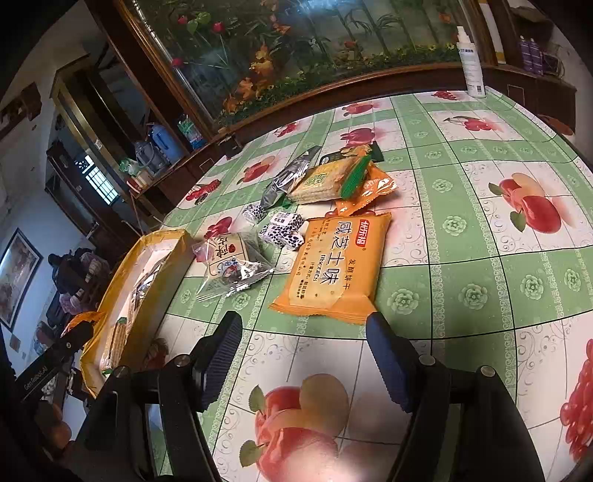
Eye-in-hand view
1. The spot at [352, 279] and the flat orange biscuit pack located at [334, 267]: distance?
about 1.9 cm
2. I'd like to know which is nearer the camera: the spot at [483, 204] or the spot at [367, 404].
the spot at [367, 404]
3. how much behind the spot at [443, 396] is the flat orange biscuit pack located at [334, 267]
about 11.5 cm
4. Now determine: the spot at [365, 277] or the spot at [391, 375], which is farther from the camera?
the spot at [365, 277]
